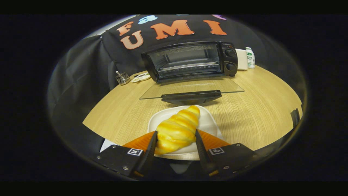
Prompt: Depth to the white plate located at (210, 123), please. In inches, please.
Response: 7.0 in.

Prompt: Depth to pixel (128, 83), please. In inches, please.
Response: 22.2 in.

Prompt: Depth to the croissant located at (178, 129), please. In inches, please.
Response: 5.1 in.

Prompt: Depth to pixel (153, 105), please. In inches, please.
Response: 11.3 in.

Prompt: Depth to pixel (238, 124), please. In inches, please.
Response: 6.4 in.

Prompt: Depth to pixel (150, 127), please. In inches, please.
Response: 7.8 in.

